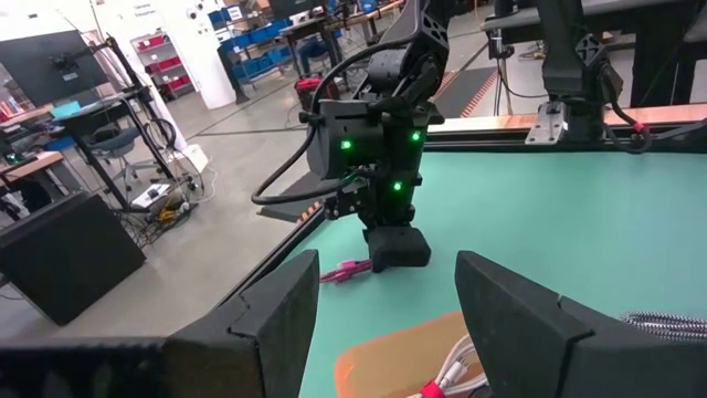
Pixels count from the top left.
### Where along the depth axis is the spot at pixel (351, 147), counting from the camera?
36.7 cm

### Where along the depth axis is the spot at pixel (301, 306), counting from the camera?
8.4 cm

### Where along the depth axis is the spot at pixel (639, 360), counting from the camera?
4.7 cm

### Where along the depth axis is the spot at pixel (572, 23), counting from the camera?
46.9 cm

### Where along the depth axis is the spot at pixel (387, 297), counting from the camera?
48.1 cm

